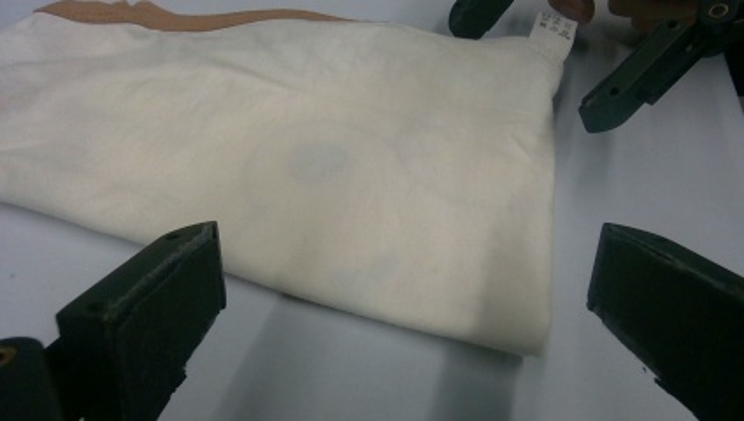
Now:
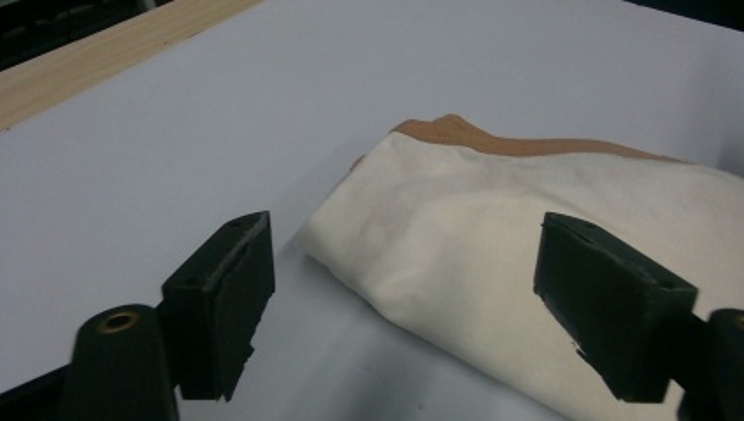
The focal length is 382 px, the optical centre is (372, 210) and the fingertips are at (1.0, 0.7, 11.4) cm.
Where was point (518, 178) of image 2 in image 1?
[191, 49]
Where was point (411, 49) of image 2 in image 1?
out of view
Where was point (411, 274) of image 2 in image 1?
[18, 146]
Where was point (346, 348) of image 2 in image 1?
out of view
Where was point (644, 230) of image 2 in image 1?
[319, 83]
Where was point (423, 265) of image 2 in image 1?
[43, 137]
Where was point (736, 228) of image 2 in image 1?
[403, 70]
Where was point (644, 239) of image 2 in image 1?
[317, 91]
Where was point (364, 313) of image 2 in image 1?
out of view
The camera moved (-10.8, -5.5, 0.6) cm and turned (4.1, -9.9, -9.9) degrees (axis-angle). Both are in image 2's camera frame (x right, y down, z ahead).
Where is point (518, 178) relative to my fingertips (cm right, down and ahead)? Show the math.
Same point in image 1: (191, 49)
Lens distortion: small
With the camera's turn undone = (191, 49) rotated by (-4.1, 9.9, 9.9) degrees = (295, 68)
Shift in x = 295 - 518 = -223 px
Pixels from centre = 295 - 372 = -77 px
Depth = (focal length * move right - pixels from centre * move ahead) / shift = (382 * (-10.8) - (-77) * 0.6) / (-223) = (-4125.6 - (-46.2)) / (-223) = -4079.4 / (-223) = 18.3 cm
Right of the camera = (x - centre x) * depth / focal length = (518 - 372) * 18.3 / 382 = 7.0 cm
Down from the camera = (y - centre y) * depth / focal length = (178 - 210) * 18.3 / 382 = -1.5 cm
Offset = (right, down, depth) - fingertips = (7.0, -1.5, 18.3) - (1.0, 0.7, 11.4) = (6.0, -2.2, 6.9) cm
If I closed now, would that point be between the fingertips? no
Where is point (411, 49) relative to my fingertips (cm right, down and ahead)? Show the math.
Same point in image 1: out of view, so can't triangulate
Depth: about 26.7 cm
Right of the camera = (x - centre x) * depth / focal length = (411 - 372) * 26.7 / 382 = 2.7 cm
Down from the camera = (y - centre y) * depth / focal length = (49 - 210) * 26.7 / 382 = -11.3 cm
Offset = (right, down, depth) - fingertips = (2.7, -11.3, 26.7) - (1.0, 0.7, 11.4) = (1.7, -12.0, 15.3) cm
If I closed now, would that point be between the fingertips? no
